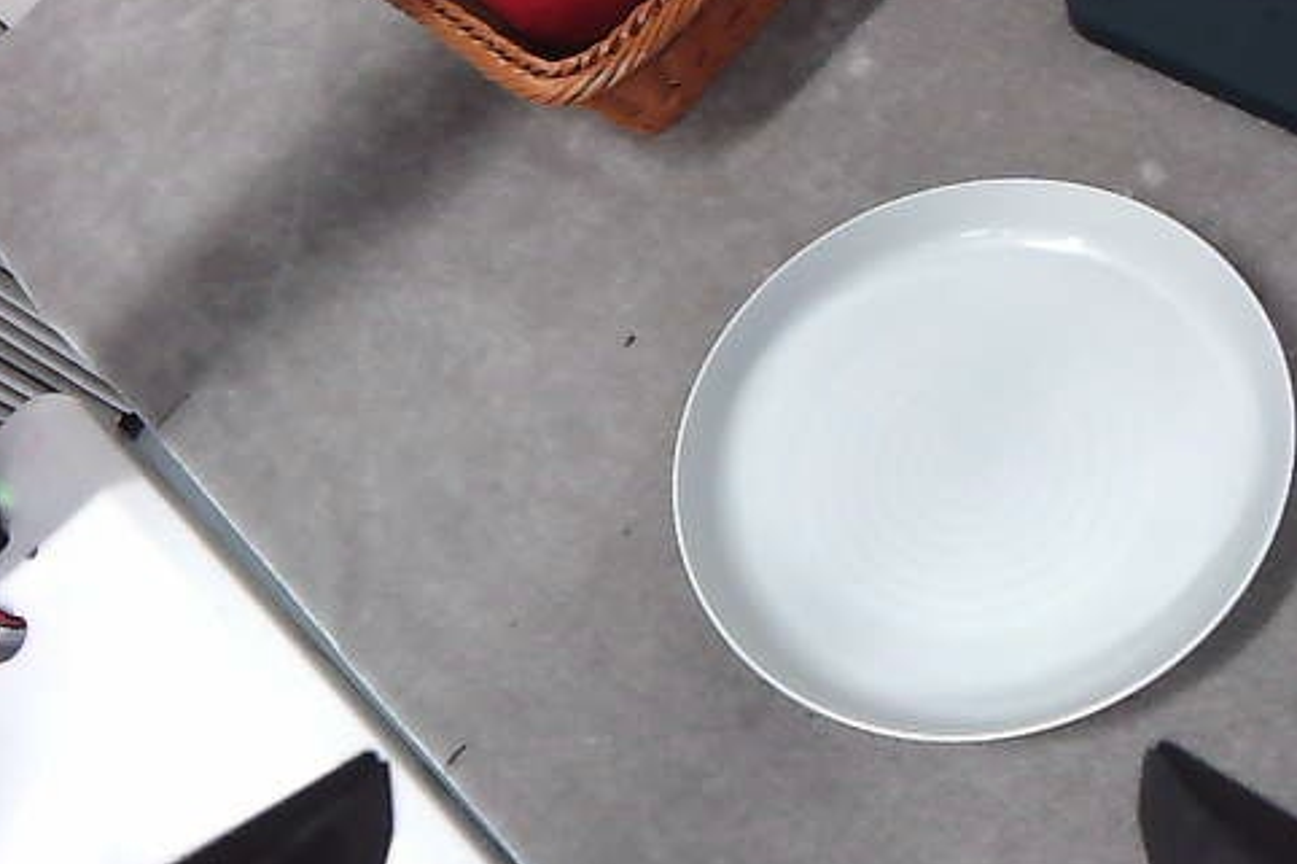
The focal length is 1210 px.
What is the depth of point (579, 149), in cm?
49.5
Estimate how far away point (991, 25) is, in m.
0.447
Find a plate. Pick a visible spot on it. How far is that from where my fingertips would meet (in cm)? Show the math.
Where the fingertips would meet: pixel (776, 786), depth ~ 12.3 cm
Plate: pixel (988, 445), depth ~ 37.5 cm
Forward = object depth - fingertip depth = 37.5 - 12.3 = 25.2 cm
Right of the fingertips ~ 6.8 cm
Down from the fingertips ~ -4.5 cm
Total distance = sqrt(forward**2 + right**2 + down**2) = sqrt(25.2**2 + 6.8**2 + (-4.5)**2) = 26.5 cm
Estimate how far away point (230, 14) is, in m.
0.624
